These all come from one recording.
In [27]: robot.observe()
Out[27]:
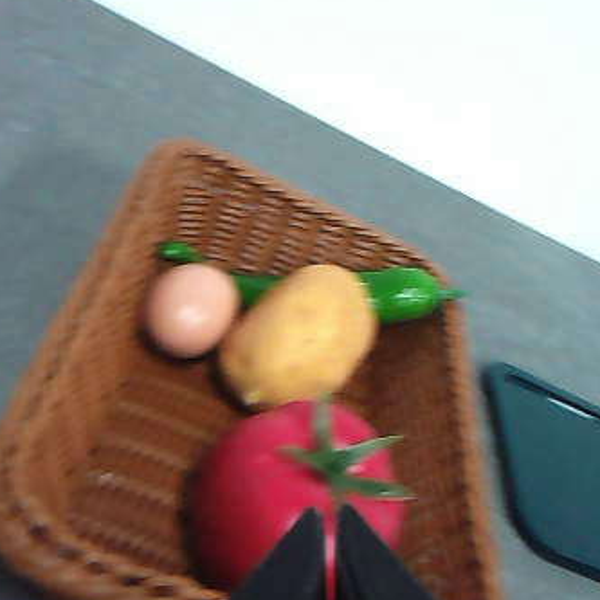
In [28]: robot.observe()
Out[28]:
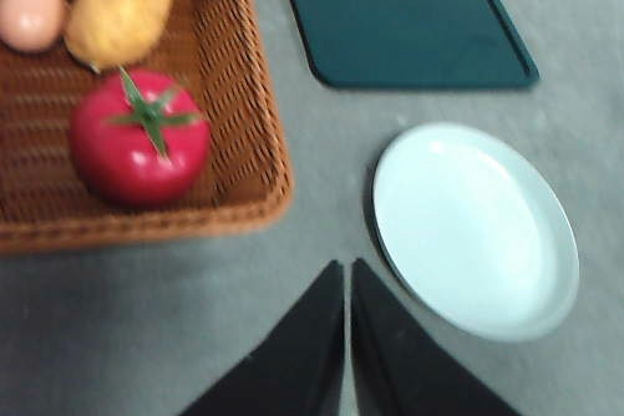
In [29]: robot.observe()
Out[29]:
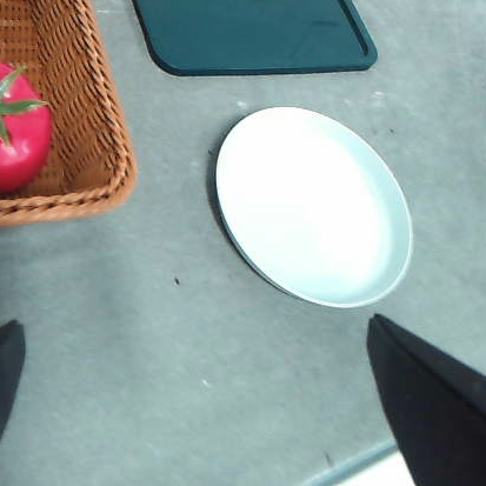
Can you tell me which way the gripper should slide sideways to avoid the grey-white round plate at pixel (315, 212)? left
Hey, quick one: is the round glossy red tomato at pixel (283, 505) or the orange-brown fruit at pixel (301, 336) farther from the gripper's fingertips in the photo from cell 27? the orange-brown fruit
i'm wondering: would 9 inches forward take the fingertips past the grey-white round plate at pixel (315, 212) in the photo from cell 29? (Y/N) N
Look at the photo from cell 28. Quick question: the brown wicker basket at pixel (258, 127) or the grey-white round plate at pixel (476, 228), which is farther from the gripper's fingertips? the grey-white round plate
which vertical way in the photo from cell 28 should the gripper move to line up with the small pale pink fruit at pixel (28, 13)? up
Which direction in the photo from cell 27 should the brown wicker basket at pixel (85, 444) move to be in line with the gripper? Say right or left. right
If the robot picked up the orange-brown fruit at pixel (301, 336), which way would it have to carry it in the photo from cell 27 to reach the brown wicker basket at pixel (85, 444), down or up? down
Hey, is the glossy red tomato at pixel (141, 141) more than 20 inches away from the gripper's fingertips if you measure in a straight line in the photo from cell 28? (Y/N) N
